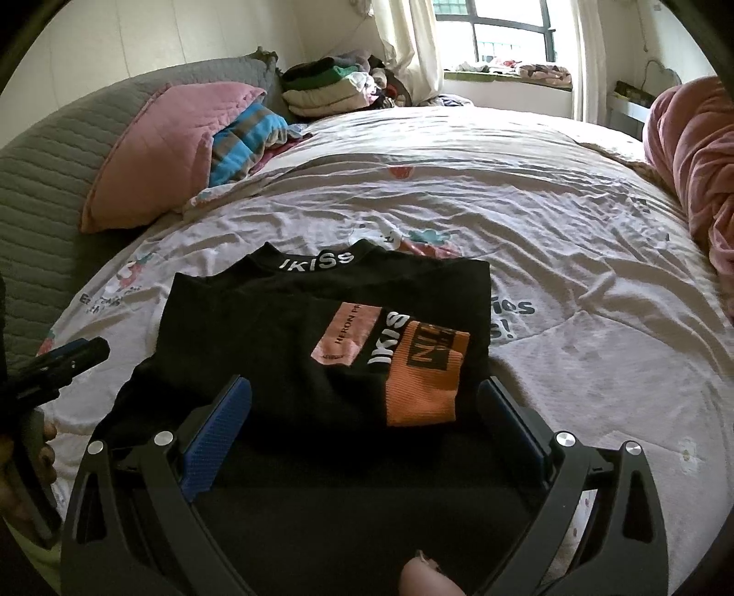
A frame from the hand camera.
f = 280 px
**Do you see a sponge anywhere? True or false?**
False

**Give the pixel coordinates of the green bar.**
Can't see any green bar

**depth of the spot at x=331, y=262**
327 mm

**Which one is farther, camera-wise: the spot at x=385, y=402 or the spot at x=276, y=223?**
The spot at x=276, y=223

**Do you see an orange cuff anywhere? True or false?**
True

